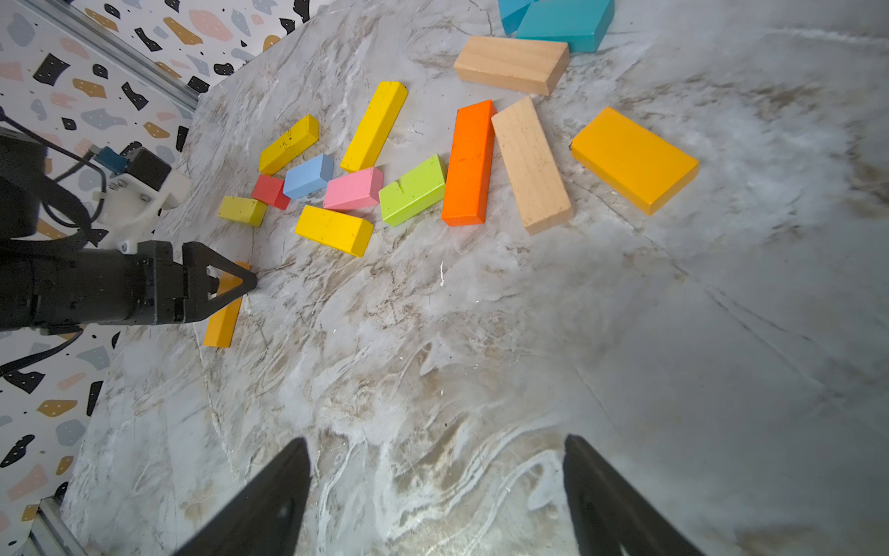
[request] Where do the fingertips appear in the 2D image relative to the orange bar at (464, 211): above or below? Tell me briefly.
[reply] The fingertips appear below the orange bar at (464, 211) in the 2D image.
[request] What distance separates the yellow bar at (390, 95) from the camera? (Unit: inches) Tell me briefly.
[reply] Looks like 11.6 inches.
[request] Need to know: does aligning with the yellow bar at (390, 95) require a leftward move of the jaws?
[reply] yes
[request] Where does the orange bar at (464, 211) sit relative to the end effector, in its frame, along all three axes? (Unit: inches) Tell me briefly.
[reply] 0.7 inches to the right, 1.1 inches up and 5.9 inches forward to get there.
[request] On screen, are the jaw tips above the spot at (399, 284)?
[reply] No.
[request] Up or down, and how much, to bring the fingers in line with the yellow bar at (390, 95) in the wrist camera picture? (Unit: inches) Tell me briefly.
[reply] Nudge it 3.9 inches up.
